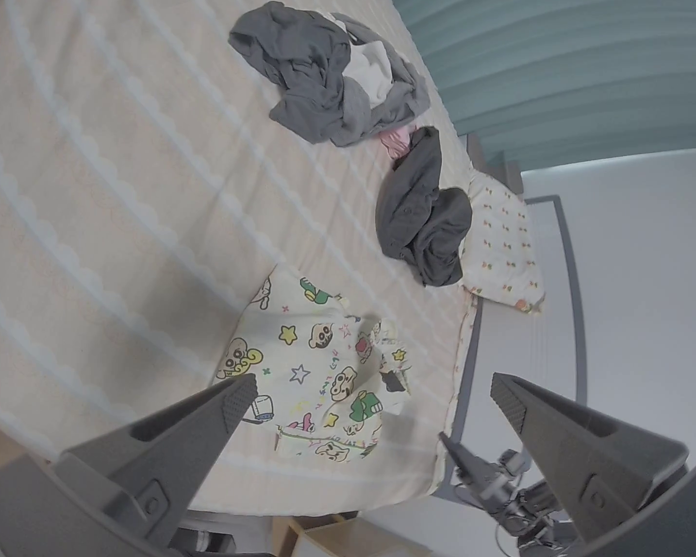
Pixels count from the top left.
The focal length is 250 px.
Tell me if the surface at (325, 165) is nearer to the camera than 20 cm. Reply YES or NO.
NO.
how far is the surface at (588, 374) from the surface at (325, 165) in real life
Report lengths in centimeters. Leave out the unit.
105.4
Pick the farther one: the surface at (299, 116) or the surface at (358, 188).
surface at (358, 188)
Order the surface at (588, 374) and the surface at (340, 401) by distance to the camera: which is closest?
surface at (340, 401)
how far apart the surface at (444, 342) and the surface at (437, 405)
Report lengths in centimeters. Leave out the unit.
19.1
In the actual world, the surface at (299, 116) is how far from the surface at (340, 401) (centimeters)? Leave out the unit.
39.0
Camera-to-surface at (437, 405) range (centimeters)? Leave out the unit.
68.0
